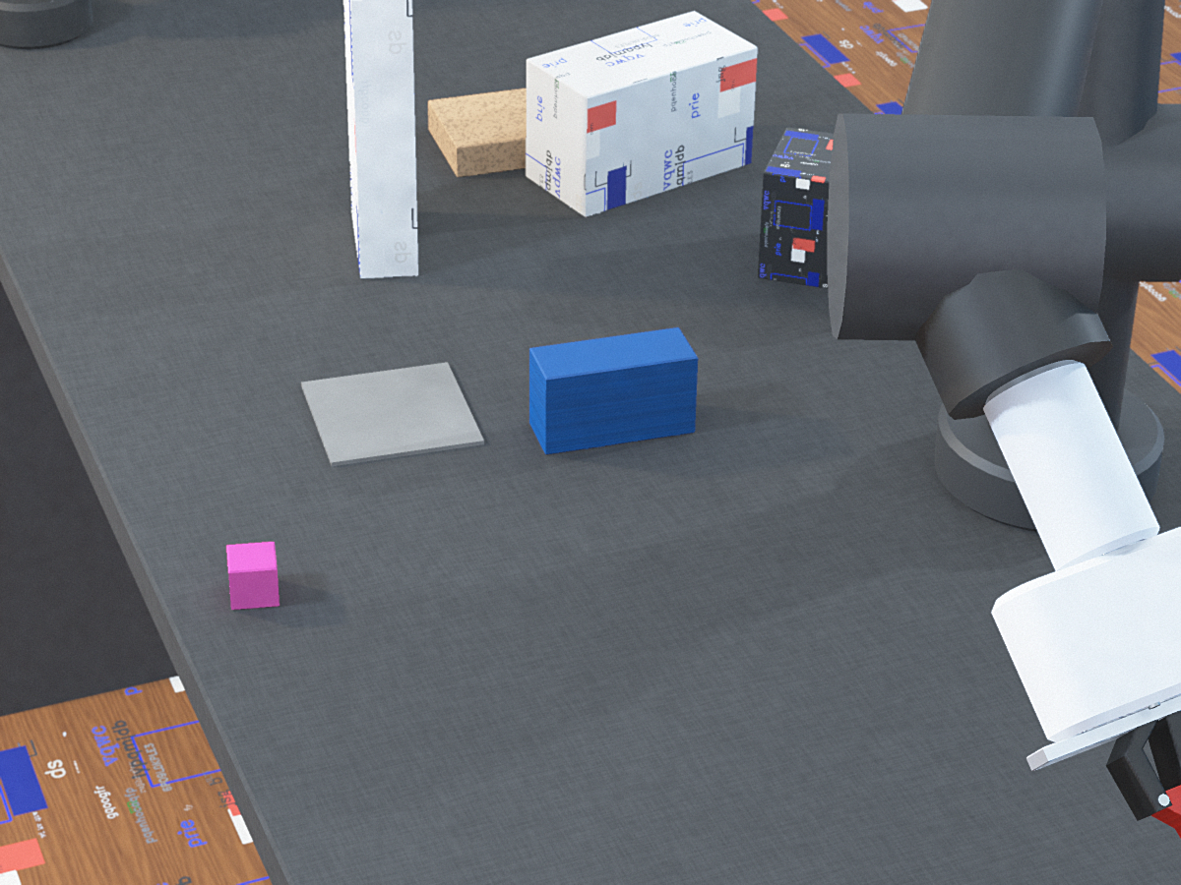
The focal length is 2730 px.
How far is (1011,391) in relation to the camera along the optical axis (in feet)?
3.548

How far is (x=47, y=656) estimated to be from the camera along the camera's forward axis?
245.4cm

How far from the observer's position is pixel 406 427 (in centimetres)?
153.3

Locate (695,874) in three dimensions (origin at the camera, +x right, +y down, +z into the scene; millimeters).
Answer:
(47, 195, 1231)

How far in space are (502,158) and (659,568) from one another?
0.456 metres

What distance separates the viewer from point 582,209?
1748 millimetres

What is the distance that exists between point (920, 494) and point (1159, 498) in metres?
0.131

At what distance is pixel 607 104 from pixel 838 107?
0.237 m

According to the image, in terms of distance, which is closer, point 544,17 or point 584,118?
point 584,118

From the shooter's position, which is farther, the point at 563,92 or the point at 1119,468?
the point at 563,92

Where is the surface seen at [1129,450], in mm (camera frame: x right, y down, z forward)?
(289, 4, 1465)

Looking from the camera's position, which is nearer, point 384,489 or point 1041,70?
point 1041,70

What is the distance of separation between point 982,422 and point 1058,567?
413 mm

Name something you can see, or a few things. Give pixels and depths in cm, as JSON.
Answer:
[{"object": "block", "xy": [253, 575], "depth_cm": 138.2}]

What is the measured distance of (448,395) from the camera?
1.562 meters

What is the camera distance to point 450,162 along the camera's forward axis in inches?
71.00

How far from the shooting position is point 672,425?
1530 millimetres

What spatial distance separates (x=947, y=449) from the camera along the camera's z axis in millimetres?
1477
